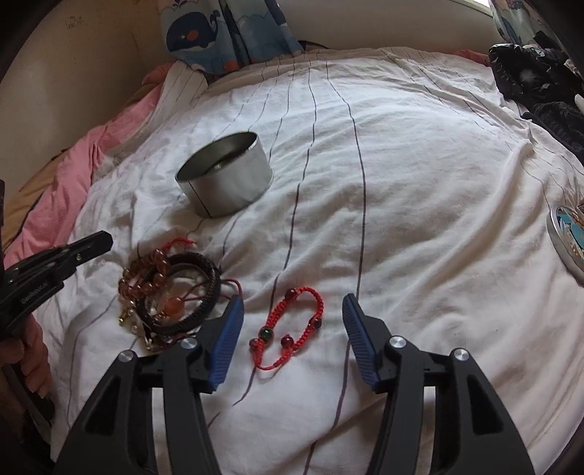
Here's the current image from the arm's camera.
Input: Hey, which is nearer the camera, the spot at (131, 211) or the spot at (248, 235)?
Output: the spot at (248, 235)
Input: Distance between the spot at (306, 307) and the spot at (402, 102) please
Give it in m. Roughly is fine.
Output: about 0.42 meters
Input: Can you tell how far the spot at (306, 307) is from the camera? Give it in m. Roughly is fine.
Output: about 0.14 meters
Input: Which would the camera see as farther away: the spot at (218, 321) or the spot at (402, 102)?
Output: the spot at (402, 102)
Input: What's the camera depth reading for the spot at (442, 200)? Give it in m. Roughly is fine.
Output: about 0.15 meters
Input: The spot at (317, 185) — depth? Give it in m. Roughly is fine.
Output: about 0.18 meters
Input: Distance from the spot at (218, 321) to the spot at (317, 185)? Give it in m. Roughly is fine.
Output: about 0.14 meters
